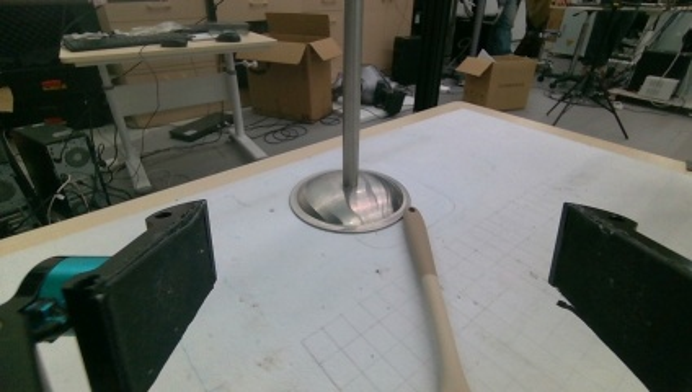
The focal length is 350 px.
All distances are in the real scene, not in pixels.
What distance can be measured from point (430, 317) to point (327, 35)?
7.537ft

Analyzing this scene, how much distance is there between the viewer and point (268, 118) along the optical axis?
2493mm

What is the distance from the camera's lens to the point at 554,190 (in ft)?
1.522

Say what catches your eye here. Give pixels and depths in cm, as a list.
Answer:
- keyboard (123,36): 136.5 cm

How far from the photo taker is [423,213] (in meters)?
0.416

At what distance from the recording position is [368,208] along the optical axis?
0.412 metres

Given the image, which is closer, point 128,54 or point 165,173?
point 128,54

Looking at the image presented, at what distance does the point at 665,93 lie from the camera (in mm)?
2892

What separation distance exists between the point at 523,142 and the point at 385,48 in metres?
3.165

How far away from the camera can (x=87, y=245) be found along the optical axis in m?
0.353

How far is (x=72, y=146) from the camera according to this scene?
4.333 ft

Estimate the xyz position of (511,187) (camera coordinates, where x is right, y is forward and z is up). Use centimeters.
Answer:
(22.3, 47.1, 1.0)

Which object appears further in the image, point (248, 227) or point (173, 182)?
point (173, 182)

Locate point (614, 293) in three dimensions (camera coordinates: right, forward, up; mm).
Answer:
(58, 76, -21)

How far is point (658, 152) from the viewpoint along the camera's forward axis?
2.148 metres

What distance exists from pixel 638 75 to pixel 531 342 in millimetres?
3888

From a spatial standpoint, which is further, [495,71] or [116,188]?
[495,71]

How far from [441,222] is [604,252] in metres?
0.324
